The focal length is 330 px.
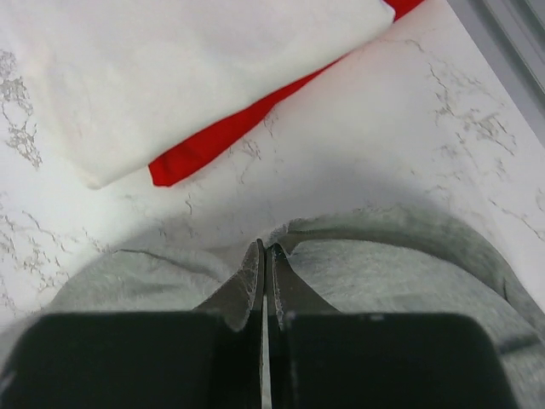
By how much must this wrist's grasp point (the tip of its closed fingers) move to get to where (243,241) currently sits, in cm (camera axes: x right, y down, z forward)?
(-2.0, 0.9, 12.7)

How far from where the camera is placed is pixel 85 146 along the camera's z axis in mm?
256

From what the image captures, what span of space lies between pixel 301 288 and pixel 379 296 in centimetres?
16.6

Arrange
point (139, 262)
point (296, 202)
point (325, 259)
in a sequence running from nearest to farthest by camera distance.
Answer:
1. point (325, 259)
2. point (296, 202)
3. point (139, 262)

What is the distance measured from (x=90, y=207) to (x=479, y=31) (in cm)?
34.9

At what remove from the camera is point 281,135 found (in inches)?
10.40

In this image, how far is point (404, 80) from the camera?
24.1 cm

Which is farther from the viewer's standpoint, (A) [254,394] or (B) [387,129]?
(B) [387,129]

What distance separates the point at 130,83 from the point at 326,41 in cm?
13.9

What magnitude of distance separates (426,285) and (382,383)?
8.94 inches

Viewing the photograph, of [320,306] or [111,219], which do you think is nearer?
[320,306]

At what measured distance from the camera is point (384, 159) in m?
0.25

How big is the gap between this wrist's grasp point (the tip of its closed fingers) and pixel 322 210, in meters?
0.12

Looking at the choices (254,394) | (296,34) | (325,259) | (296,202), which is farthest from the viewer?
(296,202)

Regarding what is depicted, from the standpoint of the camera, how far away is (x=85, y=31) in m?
0.24

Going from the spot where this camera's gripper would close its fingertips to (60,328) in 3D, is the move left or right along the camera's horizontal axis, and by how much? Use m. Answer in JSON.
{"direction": "left", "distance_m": 0.019}

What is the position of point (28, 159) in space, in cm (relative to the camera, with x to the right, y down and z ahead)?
(-23.8, -4.5, 32.3)

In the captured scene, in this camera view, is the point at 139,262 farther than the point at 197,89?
Yes

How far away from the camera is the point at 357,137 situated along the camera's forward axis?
0.25 m

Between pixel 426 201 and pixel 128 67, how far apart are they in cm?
23.5

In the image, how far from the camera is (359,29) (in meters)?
0.20

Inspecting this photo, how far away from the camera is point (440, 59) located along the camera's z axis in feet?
0.77

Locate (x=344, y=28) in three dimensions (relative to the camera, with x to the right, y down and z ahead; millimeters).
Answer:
(46, -111, 207)

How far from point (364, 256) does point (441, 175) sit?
3.21 inches

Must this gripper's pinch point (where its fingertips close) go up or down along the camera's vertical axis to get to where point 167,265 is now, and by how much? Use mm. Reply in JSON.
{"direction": "down", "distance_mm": 31}

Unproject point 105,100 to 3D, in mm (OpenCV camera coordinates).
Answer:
(-122, -77, 243)

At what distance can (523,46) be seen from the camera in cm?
23.1
